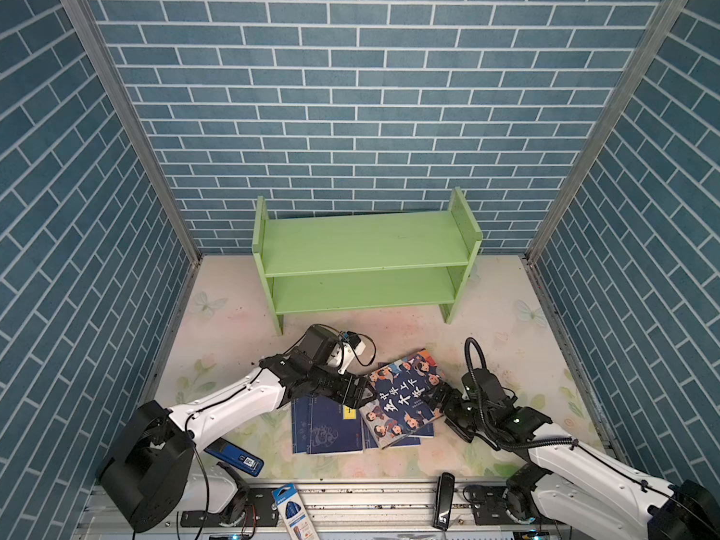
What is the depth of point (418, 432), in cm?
82.8
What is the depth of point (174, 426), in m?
0.450
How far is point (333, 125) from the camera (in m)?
0.931
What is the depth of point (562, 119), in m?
0.917
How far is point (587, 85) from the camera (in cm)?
85.9
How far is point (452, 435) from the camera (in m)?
0.854
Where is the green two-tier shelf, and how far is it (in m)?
(316, 264), 0.829 m
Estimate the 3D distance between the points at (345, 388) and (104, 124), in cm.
82.8
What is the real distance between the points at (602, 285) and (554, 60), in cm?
56.9
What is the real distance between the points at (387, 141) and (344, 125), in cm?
12.6
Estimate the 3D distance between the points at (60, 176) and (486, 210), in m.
1.102
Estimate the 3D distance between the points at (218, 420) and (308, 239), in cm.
52.1
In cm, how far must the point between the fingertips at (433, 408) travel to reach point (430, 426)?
4.4
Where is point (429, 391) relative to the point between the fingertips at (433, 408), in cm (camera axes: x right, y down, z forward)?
-1.8, -5.1, -3.7
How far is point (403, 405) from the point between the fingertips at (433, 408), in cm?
7.5
